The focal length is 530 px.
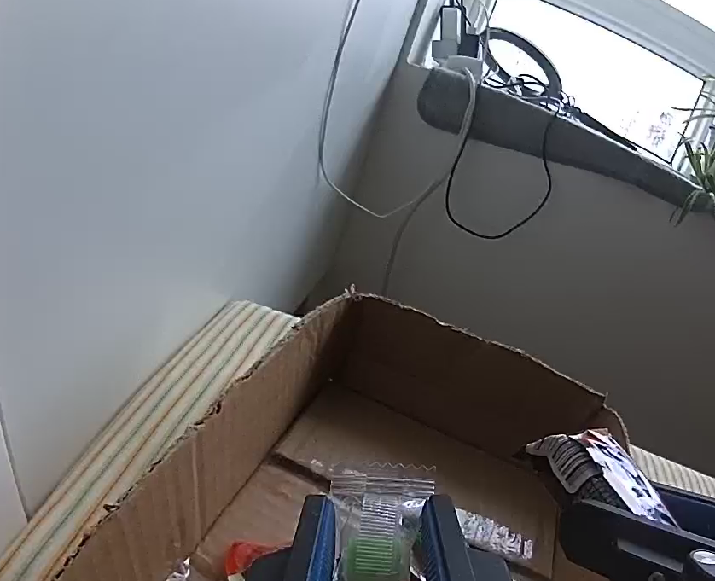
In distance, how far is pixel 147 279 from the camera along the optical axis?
0.838 ft

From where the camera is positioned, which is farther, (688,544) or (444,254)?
(444,254)

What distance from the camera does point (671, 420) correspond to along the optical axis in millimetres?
719

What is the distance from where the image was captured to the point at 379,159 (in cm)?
70.3

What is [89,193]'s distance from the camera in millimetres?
182

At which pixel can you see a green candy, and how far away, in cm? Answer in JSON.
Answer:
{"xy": [378, 543], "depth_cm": 11.1}

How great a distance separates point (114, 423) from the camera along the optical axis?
0.247m

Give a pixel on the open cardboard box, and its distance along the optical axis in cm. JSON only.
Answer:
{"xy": [184, 483], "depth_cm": 16.7}

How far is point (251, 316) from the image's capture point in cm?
37.5

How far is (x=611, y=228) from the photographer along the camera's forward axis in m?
0.657

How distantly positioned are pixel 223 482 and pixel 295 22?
0.276 metres

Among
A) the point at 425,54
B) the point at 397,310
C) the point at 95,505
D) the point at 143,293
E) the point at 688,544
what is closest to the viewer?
the point at 688,544

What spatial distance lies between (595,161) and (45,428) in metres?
0.674

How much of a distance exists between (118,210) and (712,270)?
742 mm

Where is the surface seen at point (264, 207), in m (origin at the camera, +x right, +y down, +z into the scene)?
(-0.071, -0.065, 0.401)

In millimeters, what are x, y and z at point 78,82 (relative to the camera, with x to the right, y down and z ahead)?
(-93, -74, 150)

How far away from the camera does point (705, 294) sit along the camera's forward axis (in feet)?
2.121

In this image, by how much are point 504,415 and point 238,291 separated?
0.228 meters

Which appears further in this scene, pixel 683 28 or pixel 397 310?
pixel 683 28
